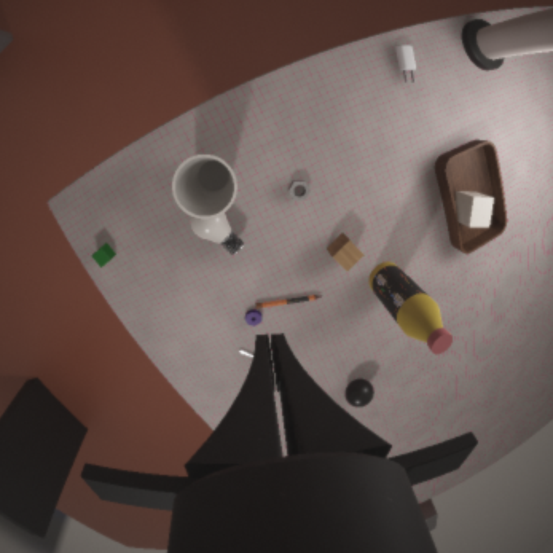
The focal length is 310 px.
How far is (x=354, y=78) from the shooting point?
34.7cm

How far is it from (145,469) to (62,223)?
255.1cm

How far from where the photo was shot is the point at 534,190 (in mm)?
446

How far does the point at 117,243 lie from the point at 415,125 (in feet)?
1.58

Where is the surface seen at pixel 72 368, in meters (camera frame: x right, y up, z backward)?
(-1.252, -0.617, -1.562)

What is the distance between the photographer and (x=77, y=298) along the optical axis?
135.7 cm

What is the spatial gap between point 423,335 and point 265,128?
33.0 cm

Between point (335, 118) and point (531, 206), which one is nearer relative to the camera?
point (335, 118)

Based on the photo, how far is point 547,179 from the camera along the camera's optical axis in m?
0.44

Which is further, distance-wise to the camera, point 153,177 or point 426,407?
point 426,407

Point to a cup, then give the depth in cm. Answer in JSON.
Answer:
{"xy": [204, 187], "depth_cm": 39.0}

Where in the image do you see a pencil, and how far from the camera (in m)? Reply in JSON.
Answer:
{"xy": [287, 301], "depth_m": 0.474}

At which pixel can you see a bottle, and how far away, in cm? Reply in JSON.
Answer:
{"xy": [410, 306], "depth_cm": 36.3}

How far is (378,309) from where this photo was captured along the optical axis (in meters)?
0.51

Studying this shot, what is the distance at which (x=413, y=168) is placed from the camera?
0.41 meters

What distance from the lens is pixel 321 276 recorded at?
470mm

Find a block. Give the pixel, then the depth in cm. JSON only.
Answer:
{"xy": [345, 252], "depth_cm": 41.9}

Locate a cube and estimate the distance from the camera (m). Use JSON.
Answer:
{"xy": [104, 255], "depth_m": 0.396}

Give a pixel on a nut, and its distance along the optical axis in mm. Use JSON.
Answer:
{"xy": [298, 196], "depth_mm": 400}

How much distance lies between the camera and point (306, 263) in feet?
1.50

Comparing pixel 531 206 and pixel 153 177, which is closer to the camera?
pixel 153 177

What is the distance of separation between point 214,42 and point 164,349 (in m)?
1.14

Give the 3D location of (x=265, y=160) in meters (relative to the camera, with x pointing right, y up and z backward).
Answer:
(-0.014, 0.154, -0.387)
